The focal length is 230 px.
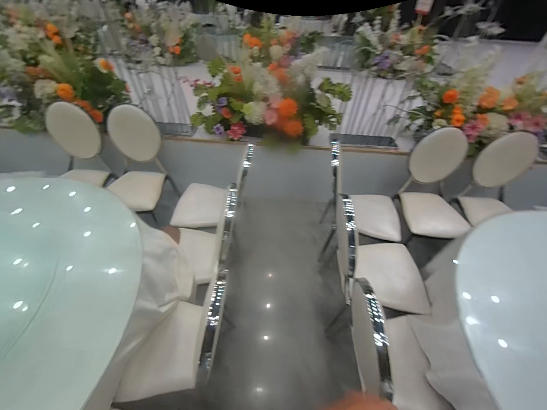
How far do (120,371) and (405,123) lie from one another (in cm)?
228.2

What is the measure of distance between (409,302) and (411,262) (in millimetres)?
272

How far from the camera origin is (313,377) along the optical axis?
1.336 meters

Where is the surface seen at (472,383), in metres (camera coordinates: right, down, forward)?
(0.732, 0.656, 0.844)

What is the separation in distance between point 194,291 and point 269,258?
3.439 ft

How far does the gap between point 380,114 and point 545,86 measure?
41.95 inches

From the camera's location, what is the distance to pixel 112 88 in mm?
1557

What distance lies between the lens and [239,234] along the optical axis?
2.149 meters

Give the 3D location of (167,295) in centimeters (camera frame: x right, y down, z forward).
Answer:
(-51.0, 43.4, 110.5)

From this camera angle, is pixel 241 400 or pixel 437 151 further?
pixel 437 151

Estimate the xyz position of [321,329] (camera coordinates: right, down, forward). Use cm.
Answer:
(30.4, 79.7, 146.6)

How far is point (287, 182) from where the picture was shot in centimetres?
212.7

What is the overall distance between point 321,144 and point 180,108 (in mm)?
1195

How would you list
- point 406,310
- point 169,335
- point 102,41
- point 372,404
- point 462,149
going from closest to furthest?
1. point 372,404
2. point 169,335
3. point 406,310
4. point 102,41
5. point 462,149

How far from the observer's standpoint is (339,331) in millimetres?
1416

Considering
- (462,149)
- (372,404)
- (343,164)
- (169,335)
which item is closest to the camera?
(372,404)

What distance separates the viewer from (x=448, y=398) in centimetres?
87.8

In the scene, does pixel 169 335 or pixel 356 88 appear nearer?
pixel 169 335

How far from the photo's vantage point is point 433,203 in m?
1.878

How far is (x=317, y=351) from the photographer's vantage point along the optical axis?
1412mm

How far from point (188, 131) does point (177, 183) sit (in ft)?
1.451

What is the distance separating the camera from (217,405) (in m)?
1.181

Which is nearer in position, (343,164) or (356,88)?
(356,88)
